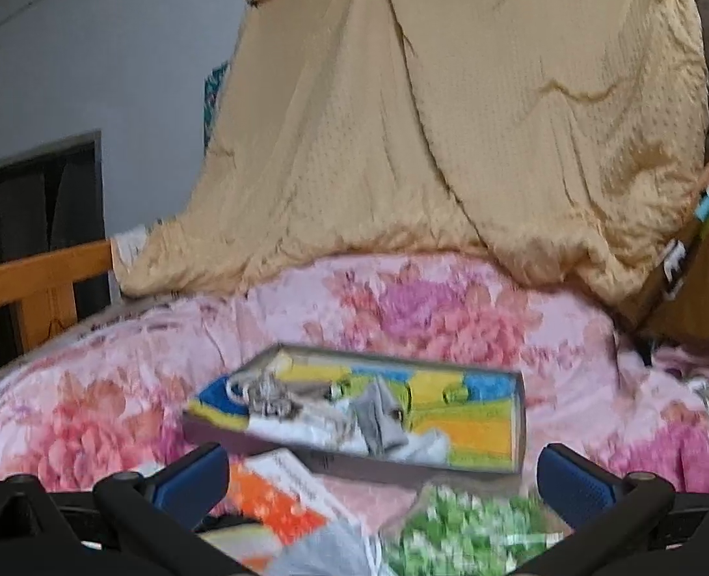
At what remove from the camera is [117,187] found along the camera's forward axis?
157.9 cm

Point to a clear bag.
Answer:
(326, 552)

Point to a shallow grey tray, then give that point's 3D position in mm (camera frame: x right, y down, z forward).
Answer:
[521, 425], at (179, 146, 480)

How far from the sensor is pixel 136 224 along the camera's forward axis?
5.160 feet

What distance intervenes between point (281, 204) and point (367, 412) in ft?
2.141

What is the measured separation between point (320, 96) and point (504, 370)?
2.597ft

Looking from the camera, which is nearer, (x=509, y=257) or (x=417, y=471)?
(x=417, y=471)

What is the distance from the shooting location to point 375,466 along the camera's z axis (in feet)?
1.384

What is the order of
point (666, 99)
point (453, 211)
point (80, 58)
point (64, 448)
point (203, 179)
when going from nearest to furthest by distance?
point (64, 448)
point (666, 99)
point (453, 211)
point (203, 179)
point (80, 58)

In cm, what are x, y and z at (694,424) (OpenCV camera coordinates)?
(34.4, 13.2, 38.8)

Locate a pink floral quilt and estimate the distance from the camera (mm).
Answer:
[443, 307], 758 mm

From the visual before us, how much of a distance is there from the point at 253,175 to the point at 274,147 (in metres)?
0.088

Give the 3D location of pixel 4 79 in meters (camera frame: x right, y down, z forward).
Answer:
(-1.672, -1.028, 1.693)

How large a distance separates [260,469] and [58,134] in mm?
1843

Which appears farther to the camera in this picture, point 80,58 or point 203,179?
point 80,58

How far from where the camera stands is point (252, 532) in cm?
30.4

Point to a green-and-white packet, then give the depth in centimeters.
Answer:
(469, 529), 31.0 centimeters

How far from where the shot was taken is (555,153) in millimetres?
938

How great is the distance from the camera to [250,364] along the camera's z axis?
64.6cm

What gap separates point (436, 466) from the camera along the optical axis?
0.402 meters

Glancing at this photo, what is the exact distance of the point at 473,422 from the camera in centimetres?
54.8
